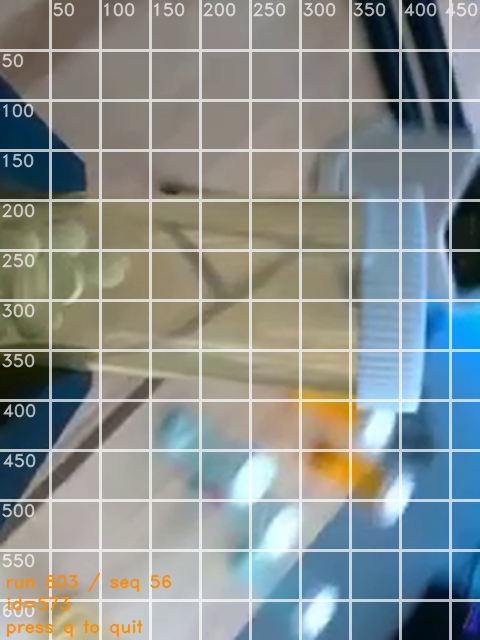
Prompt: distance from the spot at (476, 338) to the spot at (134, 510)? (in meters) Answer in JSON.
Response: {"result_m": 2.500}

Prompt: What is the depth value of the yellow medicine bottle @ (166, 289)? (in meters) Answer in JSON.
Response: {"result_m": 0.095}

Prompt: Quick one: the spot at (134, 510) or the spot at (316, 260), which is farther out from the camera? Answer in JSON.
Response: {"result": "spot at (134, 510)"}

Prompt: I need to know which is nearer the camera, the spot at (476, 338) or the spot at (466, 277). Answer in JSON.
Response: {"result": "spot at (466, 277)"}

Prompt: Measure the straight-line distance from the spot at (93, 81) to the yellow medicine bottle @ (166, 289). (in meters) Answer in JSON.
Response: {"result_m": 0.436}

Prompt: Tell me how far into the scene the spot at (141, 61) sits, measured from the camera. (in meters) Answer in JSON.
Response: {"result_m": 0.514}

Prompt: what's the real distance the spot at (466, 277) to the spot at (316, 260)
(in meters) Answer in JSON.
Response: {"result_m": 0.563}

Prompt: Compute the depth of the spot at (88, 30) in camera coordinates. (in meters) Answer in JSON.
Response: {"result_m": 0.479}

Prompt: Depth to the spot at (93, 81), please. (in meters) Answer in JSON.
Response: {"result_m": 0.494}

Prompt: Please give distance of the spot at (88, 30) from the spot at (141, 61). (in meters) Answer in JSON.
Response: {"result_m": 0.047}

